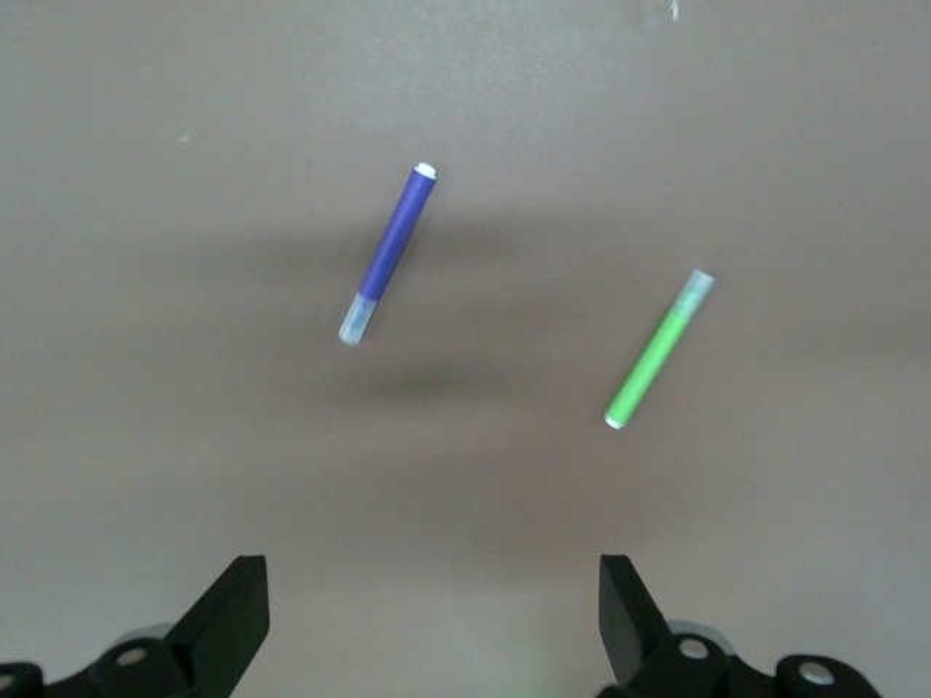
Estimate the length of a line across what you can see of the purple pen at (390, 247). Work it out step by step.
Physical size ≈ 13.6 cm
Opposite edges: (347, 344), (428, 165)
Size in pixels = √((428 - 347)² + (344 - 165)²) = 196 px
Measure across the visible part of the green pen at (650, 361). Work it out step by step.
Physical size ≈ 13.0 cm
Opposite edges: (611, 425), (706, 273)
Size in pixels = √((706 - 611)² + (425 - 273)²) = 179 px
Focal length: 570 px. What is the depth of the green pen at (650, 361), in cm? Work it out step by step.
Distance from the camera = focal length · physical size / size in pixels = 570 · 13.0 / 179 = 41.4 cm
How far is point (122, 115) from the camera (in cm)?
34.4
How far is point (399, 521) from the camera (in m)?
0.46
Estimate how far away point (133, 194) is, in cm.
36.1
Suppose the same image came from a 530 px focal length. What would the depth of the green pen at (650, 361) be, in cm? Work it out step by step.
Distance from the camera = focal length · physical size / size in pixels = 530 · 13.0 / 179 = 38.5 cm
